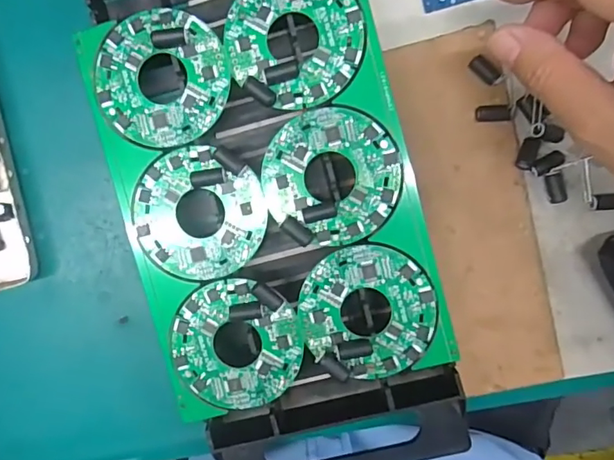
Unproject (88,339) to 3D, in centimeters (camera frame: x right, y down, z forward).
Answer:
(-13.4, 6.7, 29.5)

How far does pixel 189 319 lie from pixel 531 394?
20.5cm

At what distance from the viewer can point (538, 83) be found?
225mm

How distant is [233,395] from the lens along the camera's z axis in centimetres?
26.2

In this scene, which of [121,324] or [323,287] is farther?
[121,324]

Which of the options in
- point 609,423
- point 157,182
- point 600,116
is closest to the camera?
point 600,116

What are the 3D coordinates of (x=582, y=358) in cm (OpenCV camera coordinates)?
(15.5, 7.3, 29.7)

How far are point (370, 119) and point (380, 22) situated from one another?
0.07 metres

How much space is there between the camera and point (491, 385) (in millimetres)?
297

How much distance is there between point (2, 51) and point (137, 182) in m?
0.13

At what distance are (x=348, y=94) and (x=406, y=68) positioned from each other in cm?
5.4

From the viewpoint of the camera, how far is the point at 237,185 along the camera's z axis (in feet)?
0.83

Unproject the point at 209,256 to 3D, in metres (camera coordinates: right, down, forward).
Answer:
(-0.051, 0.014, 0.257)

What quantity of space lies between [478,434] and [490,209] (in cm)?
20.6

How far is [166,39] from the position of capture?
24.1 cm

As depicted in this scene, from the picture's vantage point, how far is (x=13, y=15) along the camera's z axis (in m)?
0.28

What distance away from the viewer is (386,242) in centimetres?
25.7

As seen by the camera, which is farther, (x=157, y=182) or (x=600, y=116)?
(x=157, y=182)

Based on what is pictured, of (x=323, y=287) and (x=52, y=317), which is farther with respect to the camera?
(x=52, y=317)

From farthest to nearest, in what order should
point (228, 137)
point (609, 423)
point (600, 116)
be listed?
point (609, 423)
point (228, 137)
point (600, 116)

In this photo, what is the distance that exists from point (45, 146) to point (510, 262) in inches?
11.08

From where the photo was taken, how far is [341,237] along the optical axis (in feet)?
0.84

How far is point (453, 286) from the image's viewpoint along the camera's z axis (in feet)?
0.97
